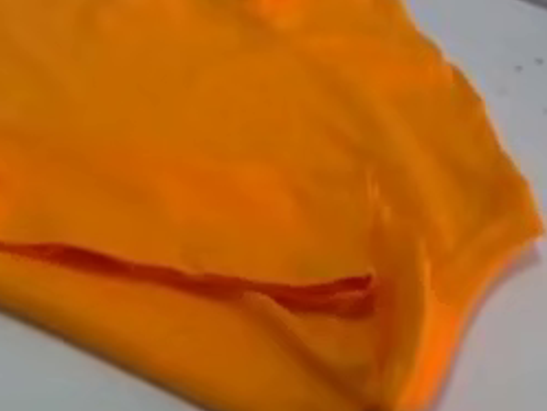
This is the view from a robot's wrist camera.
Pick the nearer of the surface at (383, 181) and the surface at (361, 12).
The surface at (383, 181)
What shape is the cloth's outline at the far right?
A pointed corner
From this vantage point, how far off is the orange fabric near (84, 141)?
About 12.3 inches
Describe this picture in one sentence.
A piece of bright orange cloth with a fold or opening along its lower part lies on a pale surface.
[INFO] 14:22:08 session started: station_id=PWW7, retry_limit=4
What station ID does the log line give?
PWW7
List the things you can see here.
Orange cloth, pale surface
